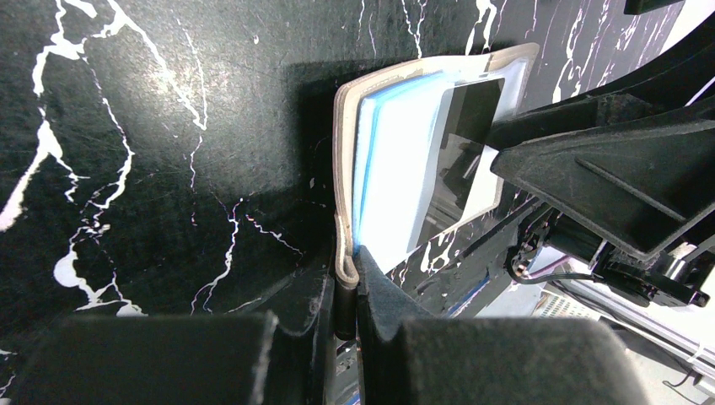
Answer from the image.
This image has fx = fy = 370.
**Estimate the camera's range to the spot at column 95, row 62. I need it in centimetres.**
Approximately 7.3 centimetres.

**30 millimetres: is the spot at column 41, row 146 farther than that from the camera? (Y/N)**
Y.

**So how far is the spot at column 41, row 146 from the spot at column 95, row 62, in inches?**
Approximately 0.8 inches.

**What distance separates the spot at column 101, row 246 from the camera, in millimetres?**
Approximately 90 millimetres.

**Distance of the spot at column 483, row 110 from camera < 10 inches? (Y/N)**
Y.

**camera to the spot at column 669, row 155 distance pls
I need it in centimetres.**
Approximately 15.2 centimetres.

